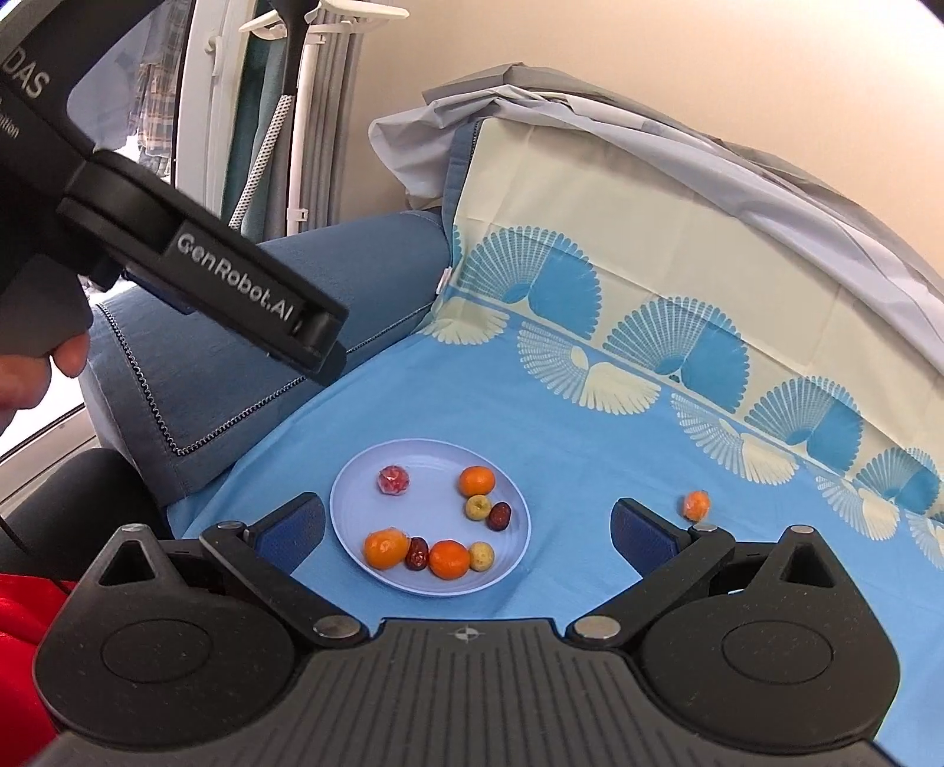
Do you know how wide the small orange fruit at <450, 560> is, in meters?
about 0.037 meters
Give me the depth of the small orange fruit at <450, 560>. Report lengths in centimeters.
about 36.8 centimeters
